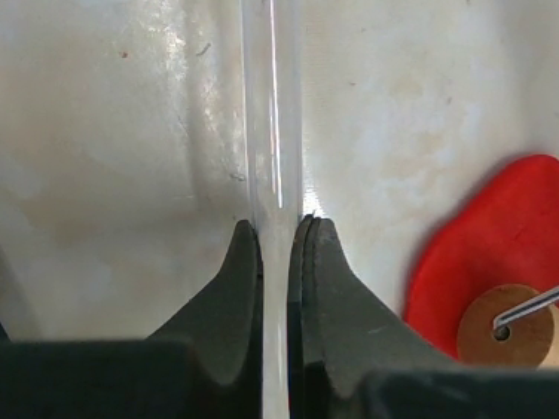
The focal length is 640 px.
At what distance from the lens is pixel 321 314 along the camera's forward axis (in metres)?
0.096

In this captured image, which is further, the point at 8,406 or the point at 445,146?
the point at 445,146

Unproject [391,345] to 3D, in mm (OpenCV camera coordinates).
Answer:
(15, 17, 85)

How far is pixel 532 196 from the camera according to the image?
0.204 metres

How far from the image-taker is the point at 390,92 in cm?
17.2

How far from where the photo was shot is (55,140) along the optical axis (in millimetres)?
134

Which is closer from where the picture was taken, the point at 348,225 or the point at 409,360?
the point at 409,360

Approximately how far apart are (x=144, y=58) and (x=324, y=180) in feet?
0.187

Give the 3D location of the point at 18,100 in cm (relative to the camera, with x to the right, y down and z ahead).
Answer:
(-5.2, -2.2, 12.8)

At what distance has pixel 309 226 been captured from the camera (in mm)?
150

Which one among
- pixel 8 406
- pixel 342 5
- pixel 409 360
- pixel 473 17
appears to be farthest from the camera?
pixel 473 17

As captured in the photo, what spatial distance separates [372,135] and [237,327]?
0.315 ft

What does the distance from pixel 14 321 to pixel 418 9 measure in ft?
0.414

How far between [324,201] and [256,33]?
0.156ft

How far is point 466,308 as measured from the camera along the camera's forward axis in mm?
200

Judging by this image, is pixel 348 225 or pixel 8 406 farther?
pixel 348 225

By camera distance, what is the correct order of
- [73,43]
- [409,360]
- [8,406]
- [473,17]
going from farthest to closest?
[473,17] > [73,43] > [409,360] > [8,406]

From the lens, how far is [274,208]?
163mm

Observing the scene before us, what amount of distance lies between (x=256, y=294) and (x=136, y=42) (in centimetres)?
6.5

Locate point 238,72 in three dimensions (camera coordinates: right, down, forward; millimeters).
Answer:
(-10, -33, 150)

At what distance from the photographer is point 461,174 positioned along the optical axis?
19.2cm

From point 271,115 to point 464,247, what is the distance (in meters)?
0.077

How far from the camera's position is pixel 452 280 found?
194 mm
